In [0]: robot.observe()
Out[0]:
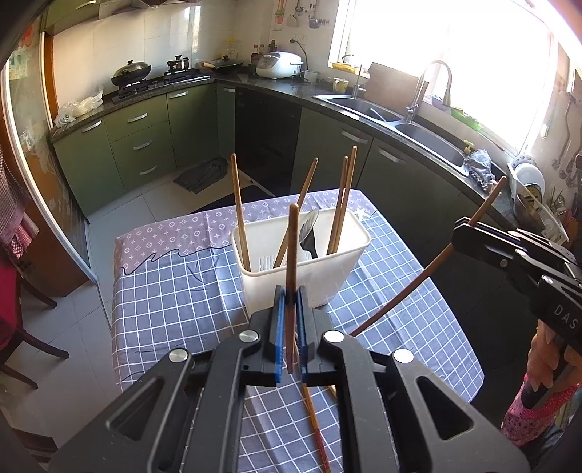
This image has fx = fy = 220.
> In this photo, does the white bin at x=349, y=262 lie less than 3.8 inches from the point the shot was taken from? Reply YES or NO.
NO
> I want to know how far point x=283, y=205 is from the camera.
19.5 inches
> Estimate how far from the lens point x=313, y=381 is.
2.6 inches
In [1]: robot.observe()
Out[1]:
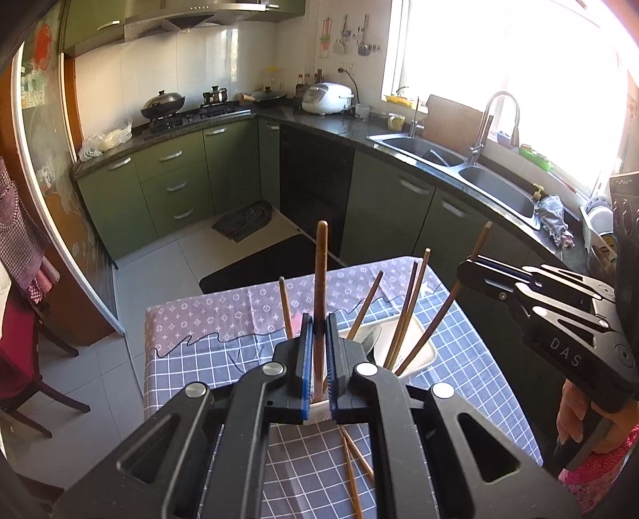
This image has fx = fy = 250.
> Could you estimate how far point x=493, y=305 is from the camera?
29.0 inches
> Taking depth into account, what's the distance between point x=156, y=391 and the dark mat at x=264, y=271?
45.9 inches
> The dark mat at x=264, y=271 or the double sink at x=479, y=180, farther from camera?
the dark mat
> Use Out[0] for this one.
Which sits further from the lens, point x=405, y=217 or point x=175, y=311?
point x=405, y=217
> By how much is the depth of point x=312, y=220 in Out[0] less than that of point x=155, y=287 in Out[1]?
40.9 inches
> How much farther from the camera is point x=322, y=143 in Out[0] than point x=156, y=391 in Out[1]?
27.7 inches
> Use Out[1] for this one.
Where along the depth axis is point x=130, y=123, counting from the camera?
42.6 inches
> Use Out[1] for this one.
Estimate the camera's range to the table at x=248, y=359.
13.8 inches
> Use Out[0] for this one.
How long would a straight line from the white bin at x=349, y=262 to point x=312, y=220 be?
2.5 inches
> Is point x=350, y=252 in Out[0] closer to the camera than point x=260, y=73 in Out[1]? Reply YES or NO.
YES
